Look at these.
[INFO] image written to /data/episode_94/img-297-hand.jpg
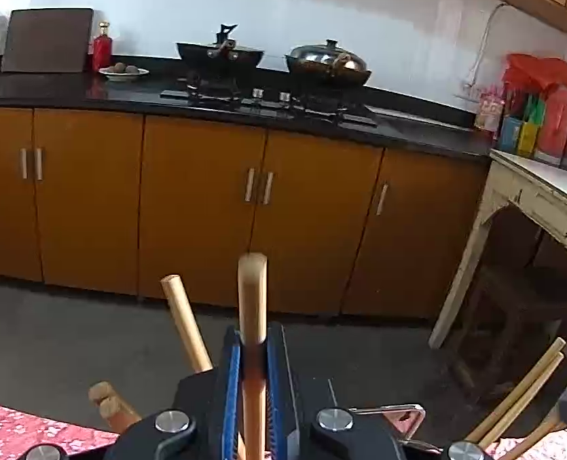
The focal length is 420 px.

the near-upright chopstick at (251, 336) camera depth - 0.1 m
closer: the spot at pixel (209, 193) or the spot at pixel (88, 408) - the spot at pixel (88, 408)
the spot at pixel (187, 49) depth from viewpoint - 1.3 m
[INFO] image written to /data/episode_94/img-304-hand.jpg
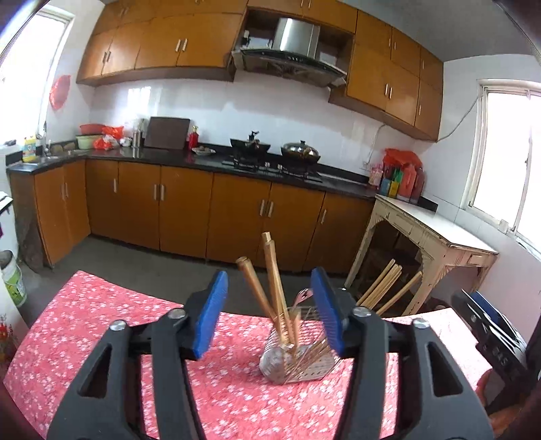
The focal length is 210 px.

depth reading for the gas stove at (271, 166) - 1.5 m
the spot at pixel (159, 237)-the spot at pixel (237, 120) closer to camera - the spot at pixel (159, 237)
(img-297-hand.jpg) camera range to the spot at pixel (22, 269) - 1.3 m
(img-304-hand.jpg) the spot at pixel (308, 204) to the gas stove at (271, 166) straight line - 0.4 m
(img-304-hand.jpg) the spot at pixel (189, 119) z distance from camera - 1.6 m
